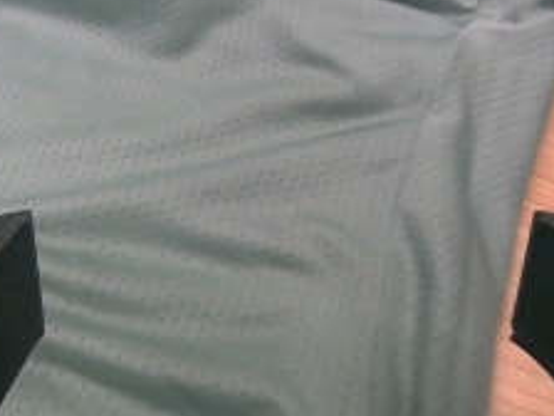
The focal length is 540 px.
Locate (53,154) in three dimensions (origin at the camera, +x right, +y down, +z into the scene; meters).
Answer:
(-0.066, -0.016, 0.152)

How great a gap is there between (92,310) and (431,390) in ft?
0.28

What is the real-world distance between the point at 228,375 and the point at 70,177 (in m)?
0.07

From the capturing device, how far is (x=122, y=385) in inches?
4.88

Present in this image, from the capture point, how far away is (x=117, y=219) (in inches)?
5.67

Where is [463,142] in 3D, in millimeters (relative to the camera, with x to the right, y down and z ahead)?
(56, -20, 167)

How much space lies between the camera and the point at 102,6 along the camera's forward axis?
0.594ft

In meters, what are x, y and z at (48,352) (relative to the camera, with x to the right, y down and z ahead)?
(-0.055, 0.035, 0.126)

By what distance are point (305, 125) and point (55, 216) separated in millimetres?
78

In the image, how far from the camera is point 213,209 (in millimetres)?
148

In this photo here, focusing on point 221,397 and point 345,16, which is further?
point 345,16

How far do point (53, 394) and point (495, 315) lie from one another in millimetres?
111

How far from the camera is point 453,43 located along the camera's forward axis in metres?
0.19

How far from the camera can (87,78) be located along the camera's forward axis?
167 millimetres

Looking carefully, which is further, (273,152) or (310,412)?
(273,152)

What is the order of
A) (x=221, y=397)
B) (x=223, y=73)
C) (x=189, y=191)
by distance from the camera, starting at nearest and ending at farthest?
1. (x=221, y=397)
2. (x=189, y=191)
3. (x=223, y=73)

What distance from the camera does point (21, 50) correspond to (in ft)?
0.56

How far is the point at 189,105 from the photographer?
6.50 inches

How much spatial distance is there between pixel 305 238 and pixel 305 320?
2.2cm

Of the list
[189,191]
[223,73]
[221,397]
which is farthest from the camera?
[223,73]

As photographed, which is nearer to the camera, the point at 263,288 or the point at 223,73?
the point at 263,288

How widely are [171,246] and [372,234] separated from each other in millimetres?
54

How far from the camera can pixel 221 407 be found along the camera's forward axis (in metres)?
0.12
